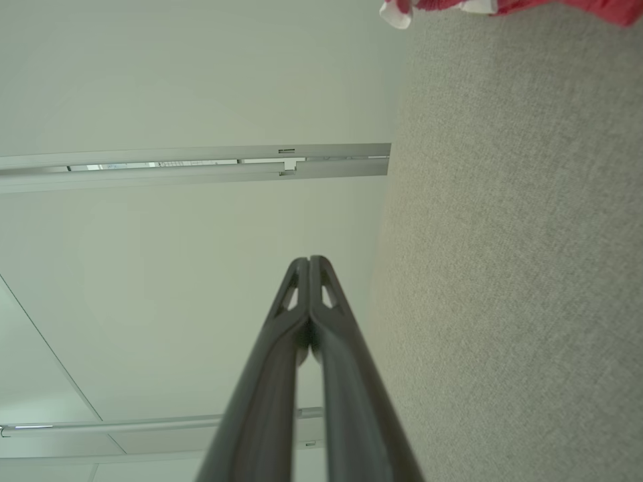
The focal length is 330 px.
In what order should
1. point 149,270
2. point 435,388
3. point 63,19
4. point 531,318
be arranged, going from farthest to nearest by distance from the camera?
point 149,270
point 63,19
point 435,388
point 531,318

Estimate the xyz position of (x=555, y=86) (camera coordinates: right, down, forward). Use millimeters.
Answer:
(108, -71, 156)

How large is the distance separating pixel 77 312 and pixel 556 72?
3.259ft

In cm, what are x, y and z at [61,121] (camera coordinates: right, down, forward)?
(-47.8, -22.1, 56.6)

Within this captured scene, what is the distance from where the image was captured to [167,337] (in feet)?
2.86

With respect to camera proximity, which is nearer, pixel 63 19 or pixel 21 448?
pixel 63 19

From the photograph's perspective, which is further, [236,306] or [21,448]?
[21,448]

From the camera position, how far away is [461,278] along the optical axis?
0.24 m

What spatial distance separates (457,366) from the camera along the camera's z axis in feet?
0.81

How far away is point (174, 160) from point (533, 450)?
67.3 cm

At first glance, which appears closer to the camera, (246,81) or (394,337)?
(394,337)

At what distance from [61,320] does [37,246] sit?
227 mm

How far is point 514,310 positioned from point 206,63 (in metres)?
0.60

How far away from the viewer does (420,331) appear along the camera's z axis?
1.021ft

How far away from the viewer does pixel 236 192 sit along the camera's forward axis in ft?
2.29

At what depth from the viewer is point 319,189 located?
0.74 m

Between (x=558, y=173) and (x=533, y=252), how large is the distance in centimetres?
4.1

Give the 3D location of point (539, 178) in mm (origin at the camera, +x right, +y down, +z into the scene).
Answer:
(107, -31, 167)

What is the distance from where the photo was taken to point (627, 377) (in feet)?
0.43

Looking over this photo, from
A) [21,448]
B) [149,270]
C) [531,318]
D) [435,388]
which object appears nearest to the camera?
[531,318]

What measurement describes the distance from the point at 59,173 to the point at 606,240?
79.6 centimetres

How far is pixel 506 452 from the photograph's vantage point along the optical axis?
0.20m

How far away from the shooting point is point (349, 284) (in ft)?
2.94
